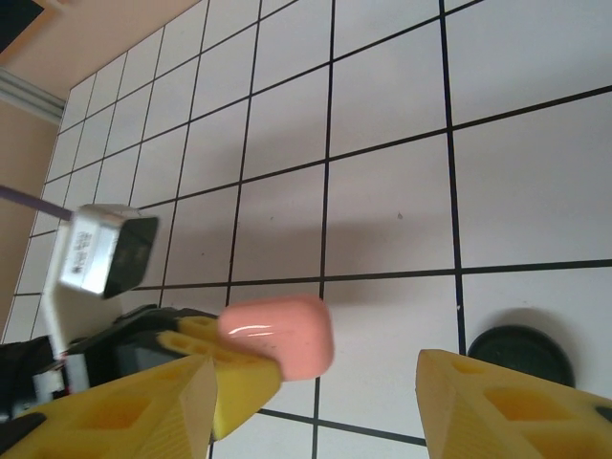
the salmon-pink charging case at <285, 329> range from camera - 18 cm
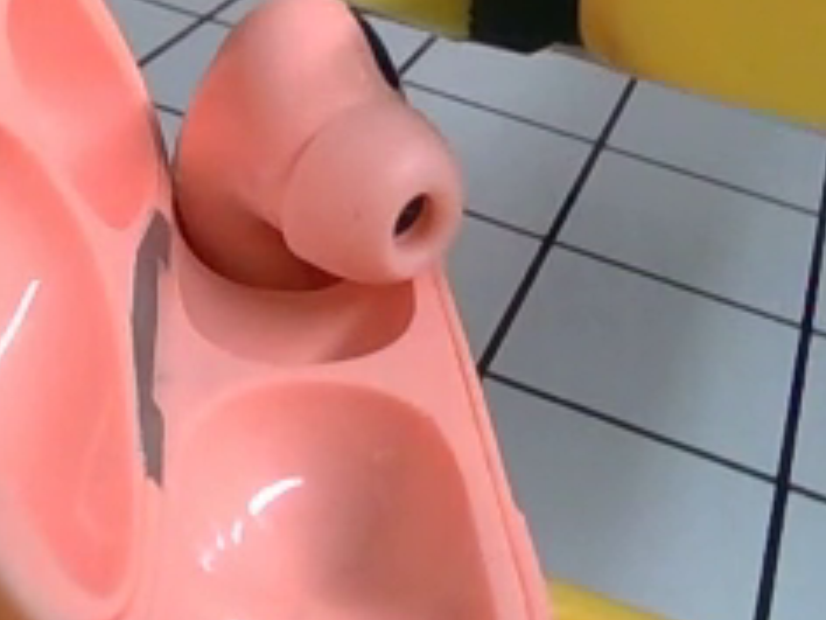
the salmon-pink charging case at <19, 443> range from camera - 6 cm
